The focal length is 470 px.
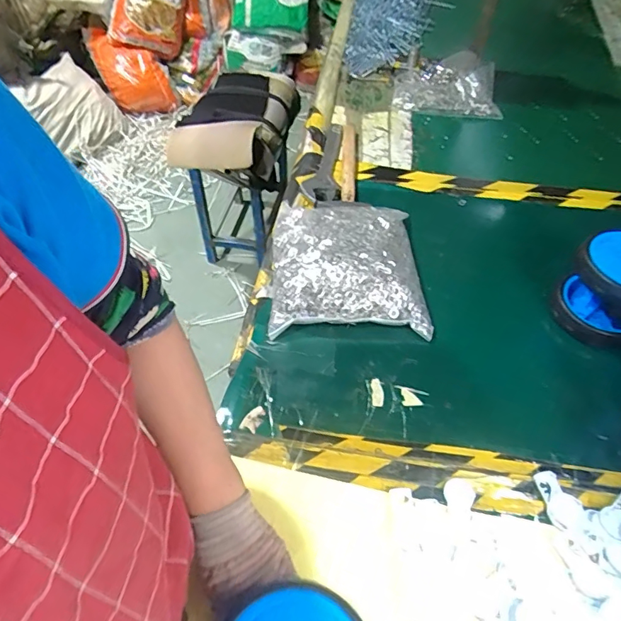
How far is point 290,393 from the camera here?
0.63 m

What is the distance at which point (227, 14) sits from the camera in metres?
2.35

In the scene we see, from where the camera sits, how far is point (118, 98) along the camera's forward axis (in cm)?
223.2

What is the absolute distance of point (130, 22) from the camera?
85.49 inches

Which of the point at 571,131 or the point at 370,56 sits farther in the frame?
the point at 370,56

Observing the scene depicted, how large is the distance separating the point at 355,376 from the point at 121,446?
0.43 metres

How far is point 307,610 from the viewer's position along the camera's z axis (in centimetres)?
38.0

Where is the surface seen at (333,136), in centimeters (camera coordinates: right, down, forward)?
(5.0, -37.9, 103.1)

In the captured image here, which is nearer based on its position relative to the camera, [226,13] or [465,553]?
[465,553]

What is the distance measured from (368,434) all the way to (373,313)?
17.6cm

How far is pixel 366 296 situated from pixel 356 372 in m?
0.11

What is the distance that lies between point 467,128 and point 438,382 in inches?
26.60

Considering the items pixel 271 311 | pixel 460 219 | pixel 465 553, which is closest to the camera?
pixel 465 553

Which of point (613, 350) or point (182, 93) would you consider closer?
point (613, 350)

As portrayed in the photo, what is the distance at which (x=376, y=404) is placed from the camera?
24.69 inches

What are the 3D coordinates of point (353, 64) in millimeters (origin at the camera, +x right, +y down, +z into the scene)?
(114, -648, 1242)

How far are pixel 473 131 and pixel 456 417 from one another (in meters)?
0.72

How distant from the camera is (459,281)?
0.80 m

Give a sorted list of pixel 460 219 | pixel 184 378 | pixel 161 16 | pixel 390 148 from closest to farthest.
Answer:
pixel 184 378, pixel 460 219, pixel 390 148, pixel 161 16

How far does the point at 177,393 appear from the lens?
419 mm

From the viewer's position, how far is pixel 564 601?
1.604 ft

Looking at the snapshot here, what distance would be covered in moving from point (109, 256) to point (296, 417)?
36.2 cm

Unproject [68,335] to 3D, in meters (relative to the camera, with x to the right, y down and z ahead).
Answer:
(-0.115, 0.012, 0.224)
